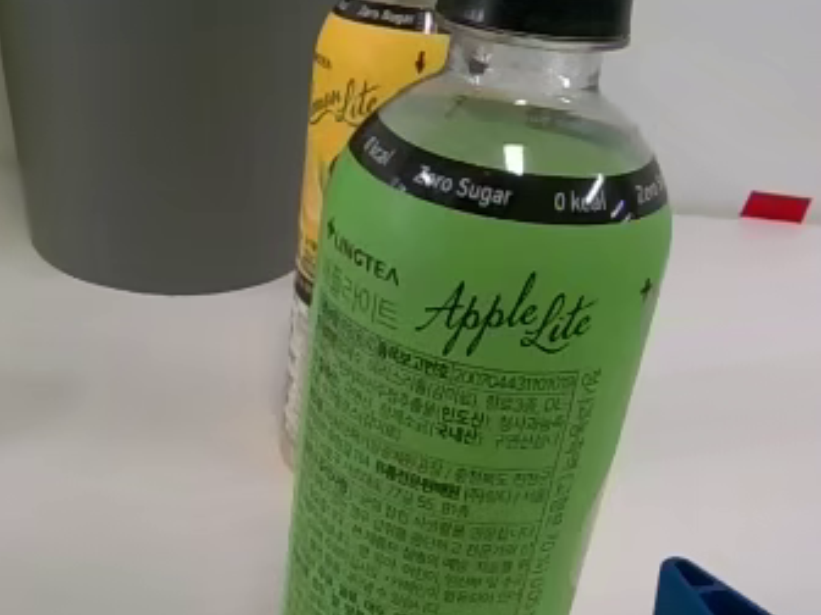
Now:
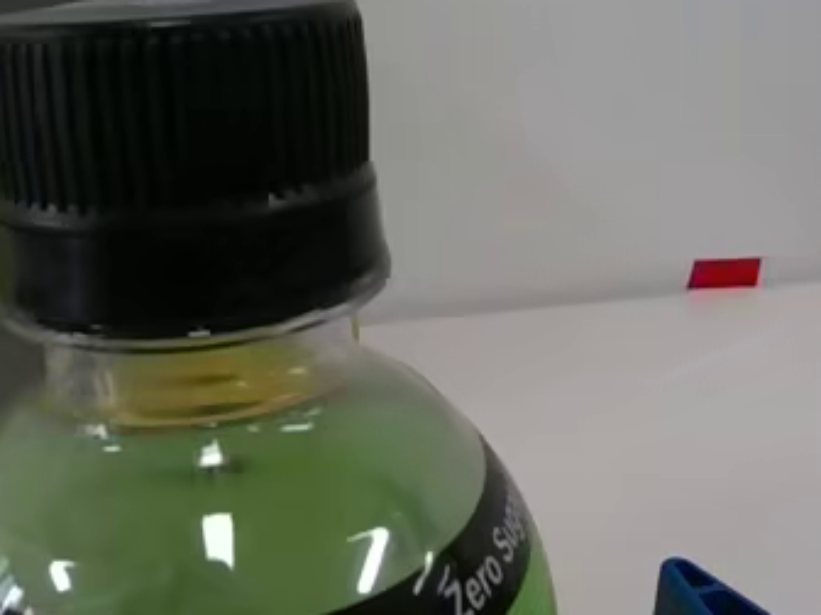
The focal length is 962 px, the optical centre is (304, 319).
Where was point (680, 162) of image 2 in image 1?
[758, 100]
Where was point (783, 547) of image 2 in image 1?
[782, 410]
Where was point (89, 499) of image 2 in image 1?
[478, 115]
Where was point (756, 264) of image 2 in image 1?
[805, 204]
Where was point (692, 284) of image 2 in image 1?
[746, 212]
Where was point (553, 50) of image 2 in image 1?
out of view
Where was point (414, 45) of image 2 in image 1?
out of view
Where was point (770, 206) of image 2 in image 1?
out of view
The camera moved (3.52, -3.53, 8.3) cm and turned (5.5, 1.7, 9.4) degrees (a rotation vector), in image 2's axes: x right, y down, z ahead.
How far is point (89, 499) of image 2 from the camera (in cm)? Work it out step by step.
Match in image 1: (478, 115)
Lens distortion: small
With the camera's turn undone = (478, 115) rotated by (-5.5, -1.7, -9.4) degrees = (419, 187)
Disparity in x = 419 - 89 = 330 px
Pixels from centre = 419 - 304 = 115 px
Depth = (focal length * move right - pixels from centre * move ahead) / disparity = (962 * 3.52 - 115 * 8.3) / 330 = (3386.24 - 954.5) / 330 = 2431.74 / 330 = 7.4 cm
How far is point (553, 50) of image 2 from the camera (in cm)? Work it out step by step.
Match in image 1: out of view, so can't triangulate
Depth by eye ~ 50.8 cm
